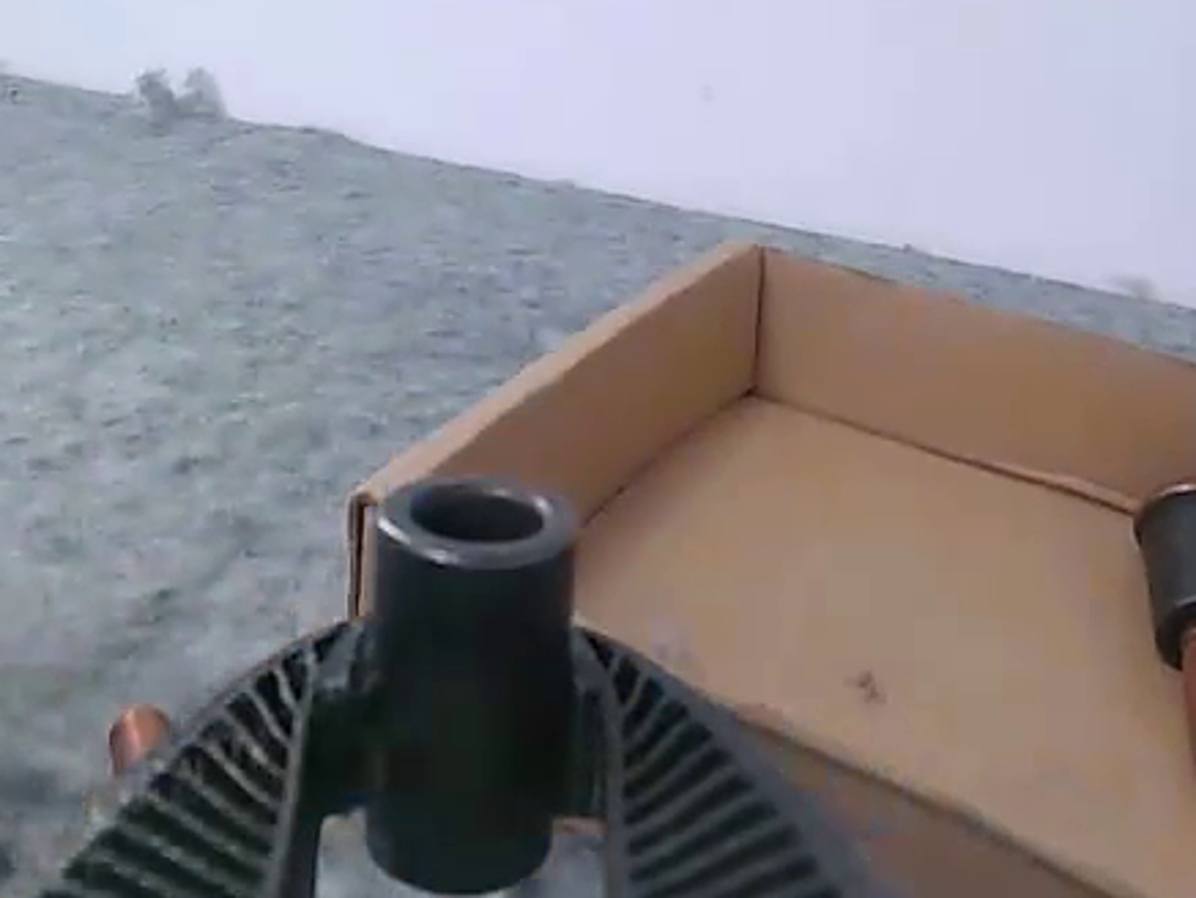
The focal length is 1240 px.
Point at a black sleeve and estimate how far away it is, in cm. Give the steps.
Pixel: (461, 674)
Edge pixels: (362, 685), (573, 685)
Size in pixels = 573 - 362 = 211 px
Real size ≈ 2.0 cm
Depth = focal length × real size / size in pixels = 1240 × 2.0 / 211 = 11.8 cm
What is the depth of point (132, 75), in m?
0.534
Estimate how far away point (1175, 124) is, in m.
0.378
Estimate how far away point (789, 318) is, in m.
0.303
